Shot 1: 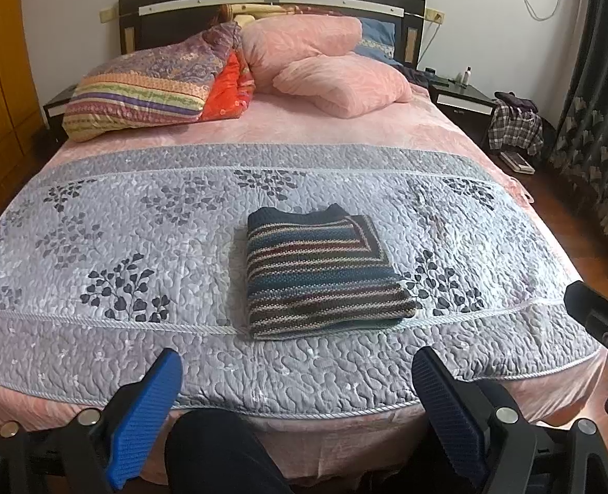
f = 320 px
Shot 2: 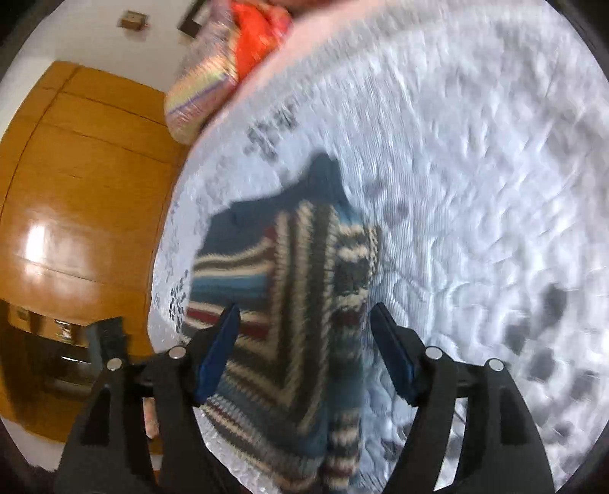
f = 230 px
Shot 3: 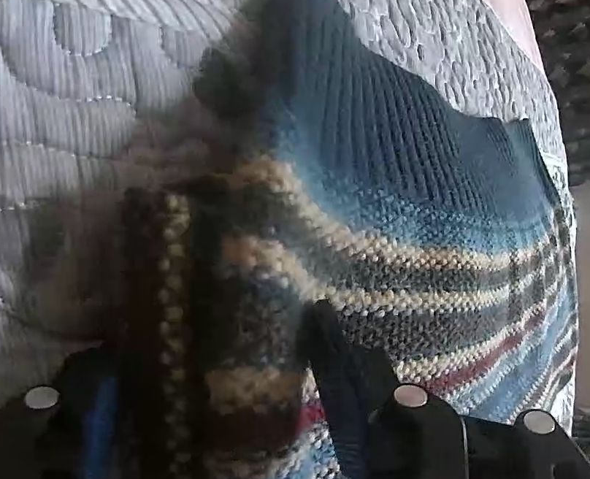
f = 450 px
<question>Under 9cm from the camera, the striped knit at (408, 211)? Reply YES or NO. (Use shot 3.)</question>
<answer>NO.</answer>
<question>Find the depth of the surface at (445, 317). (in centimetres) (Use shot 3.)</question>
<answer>17.9cm.</answer>
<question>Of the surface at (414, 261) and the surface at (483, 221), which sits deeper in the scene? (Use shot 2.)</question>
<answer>The surface at (414, 261).</answer>
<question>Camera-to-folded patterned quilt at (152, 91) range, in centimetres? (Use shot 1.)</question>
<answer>86.5cm.</answer>
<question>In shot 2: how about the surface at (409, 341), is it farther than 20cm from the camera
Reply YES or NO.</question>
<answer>NO.</answer>
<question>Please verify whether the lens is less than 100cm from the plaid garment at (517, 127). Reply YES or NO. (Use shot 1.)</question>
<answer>NO.</answer>
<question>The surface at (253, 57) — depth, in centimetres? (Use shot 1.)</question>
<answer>110.3cm.</answer>
